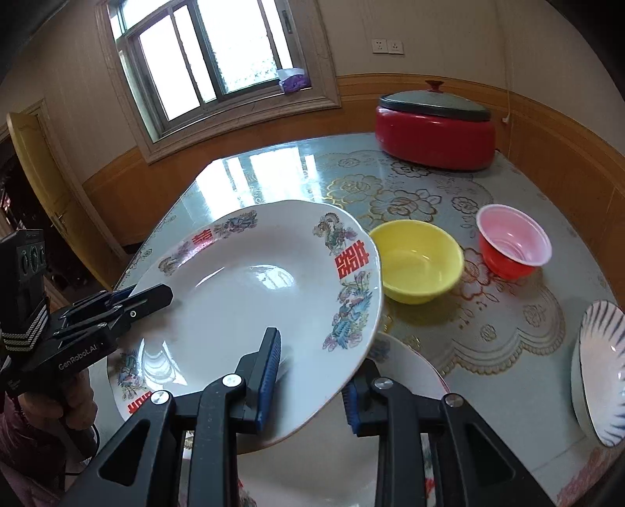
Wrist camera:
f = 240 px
Can you tell how far the yellow plastic bowl @ (418,261) is from the camera? Answer: Around 0.281 metres.
I'd like the distance from the camera to the red lidded electric pot @ (434,128). Answer: Around 0.381 metres.
Estimate how far from the lens the spot at pixel (218,127) is. Answer: Around 1.210 metres.
The yellow plastic bowl @ (418,261) from the red lidded electric pot @ (434,128), distance? Answer: Around 0.323 metres.
Which has the larger distance to the camera, the spot at pixel (432,239) or the spot at pixel (169,155)? Answer: The spot at pixel (169,155).
